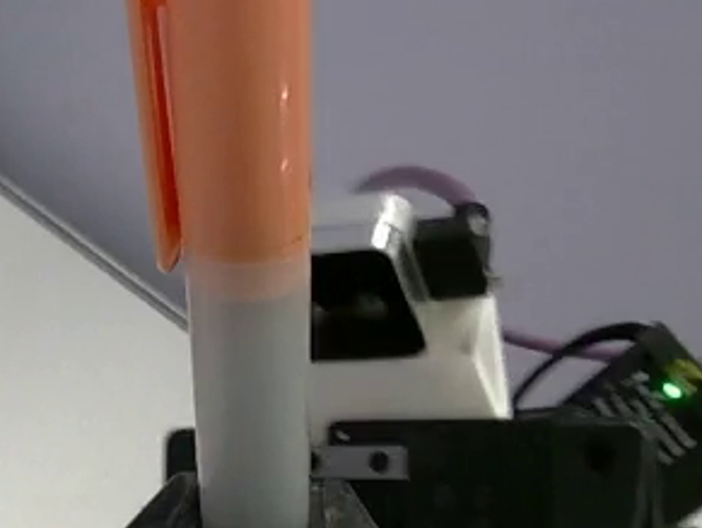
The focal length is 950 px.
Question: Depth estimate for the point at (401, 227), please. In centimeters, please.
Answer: Somewhere near 24 cm.

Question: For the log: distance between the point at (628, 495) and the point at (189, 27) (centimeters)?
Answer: Somewhere around 16 cm.

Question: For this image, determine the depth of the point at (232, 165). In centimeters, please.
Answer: 10 cm from the camera.

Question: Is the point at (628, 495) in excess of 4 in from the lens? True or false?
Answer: True.

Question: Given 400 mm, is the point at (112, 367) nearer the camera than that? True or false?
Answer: False.

